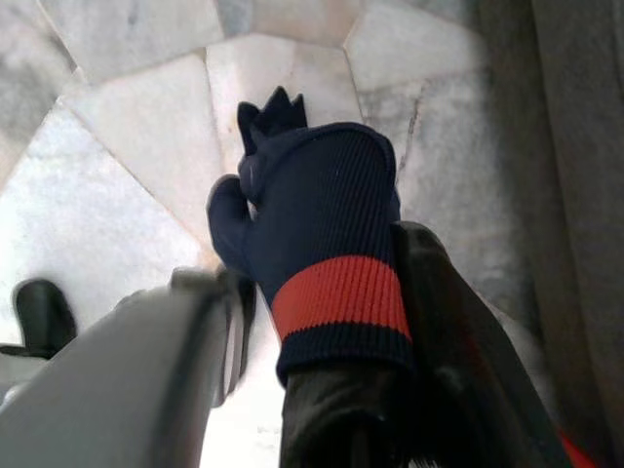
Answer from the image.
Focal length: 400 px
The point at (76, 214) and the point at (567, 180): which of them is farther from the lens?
point at (76, 214)
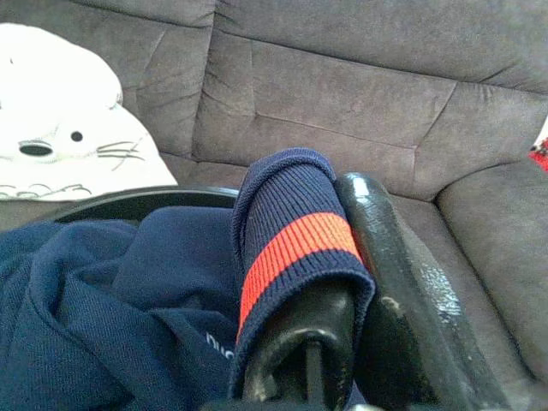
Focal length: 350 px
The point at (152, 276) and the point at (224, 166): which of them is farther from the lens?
point at (224, 166)
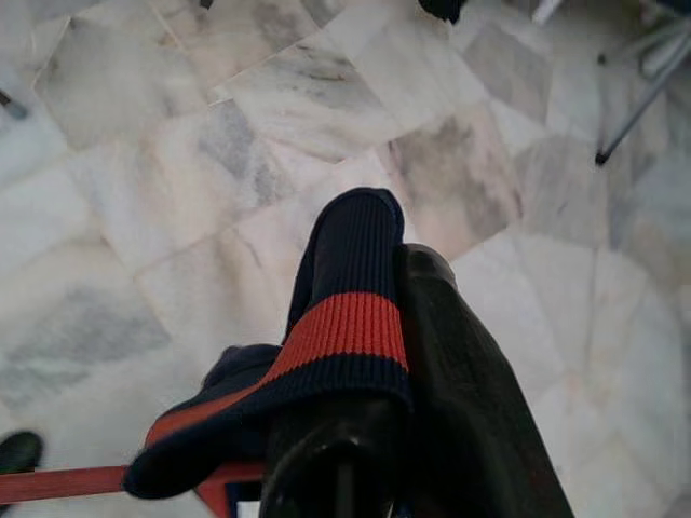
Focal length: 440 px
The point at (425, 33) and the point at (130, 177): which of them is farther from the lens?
point at (425, 33)
